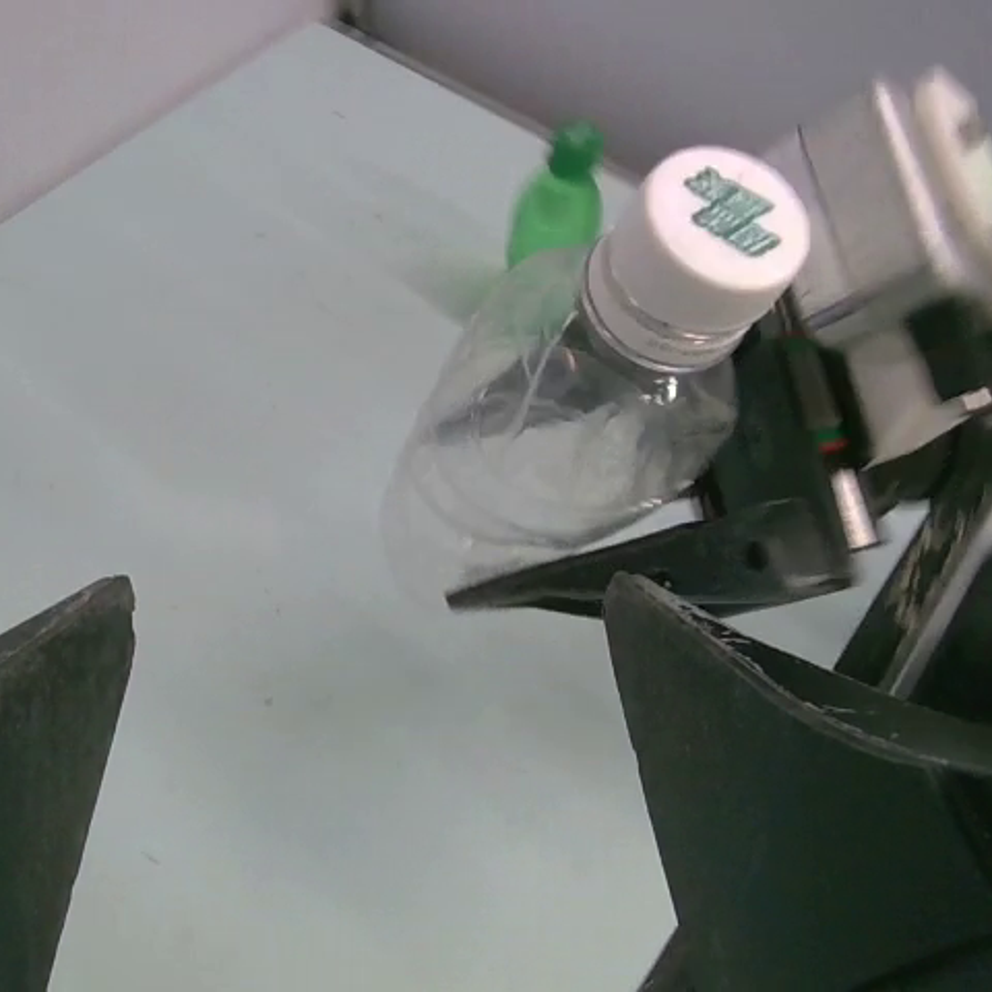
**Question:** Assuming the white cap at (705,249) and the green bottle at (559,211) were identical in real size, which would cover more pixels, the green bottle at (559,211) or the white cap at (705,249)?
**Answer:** the white cap

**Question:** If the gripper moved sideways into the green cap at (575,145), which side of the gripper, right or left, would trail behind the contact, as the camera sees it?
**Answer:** left

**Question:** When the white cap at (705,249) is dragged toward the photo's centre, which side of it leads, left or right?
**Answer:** left

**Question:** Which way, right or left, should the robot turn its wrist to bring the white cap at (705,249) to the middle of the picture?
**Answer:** right

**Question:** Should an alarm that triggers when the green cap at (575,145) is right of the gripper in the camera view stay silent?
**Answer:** no

